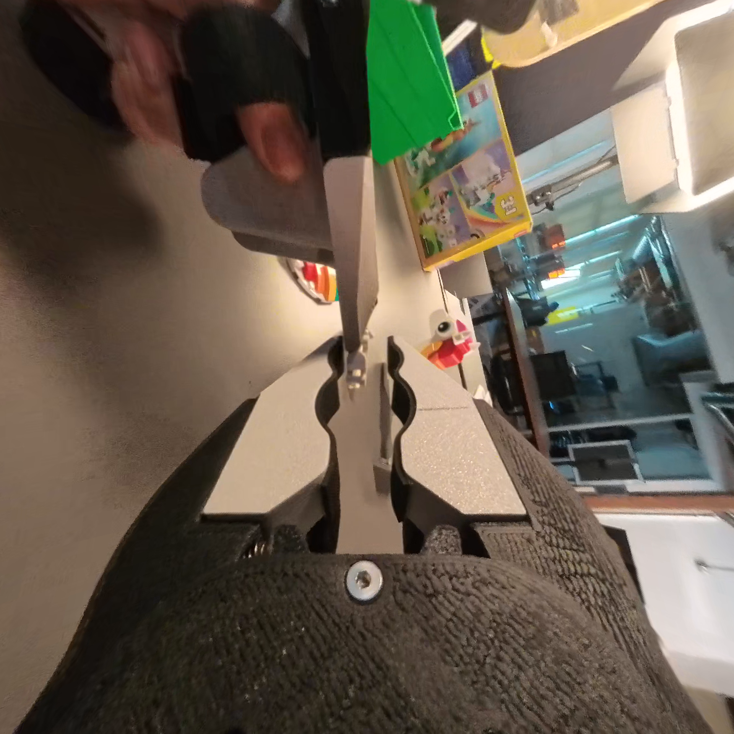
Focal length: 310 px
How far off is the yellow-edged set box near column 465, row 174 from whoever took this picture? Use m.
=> 0.396 m
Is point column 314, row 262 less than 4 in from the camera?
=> no
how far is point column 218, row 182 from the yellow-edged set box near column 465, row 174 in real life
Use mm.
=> 387 mm
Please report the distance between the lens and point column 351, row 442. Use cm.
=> 21.6 cm
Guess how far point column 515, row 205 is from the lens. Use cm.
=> 37.2 cm
